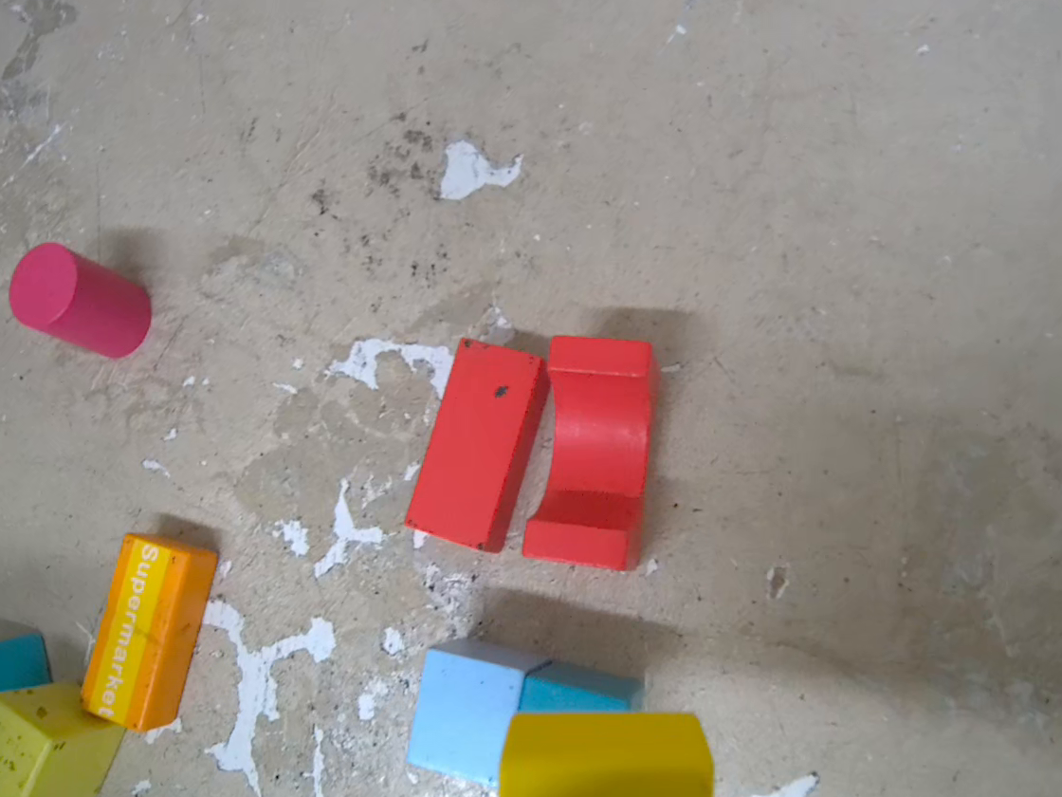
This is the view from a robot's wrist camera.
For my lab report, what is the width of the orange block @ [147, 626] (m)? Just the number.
0.031
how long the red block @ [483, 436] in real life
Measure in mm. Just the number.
59
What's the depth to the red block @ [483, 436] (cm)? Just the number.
20.0
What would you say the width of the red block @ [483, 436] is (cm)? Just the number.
3.1
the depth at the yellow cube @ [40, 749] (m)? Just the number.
0.202
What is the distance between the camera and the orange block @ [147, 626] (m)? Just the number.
0.216
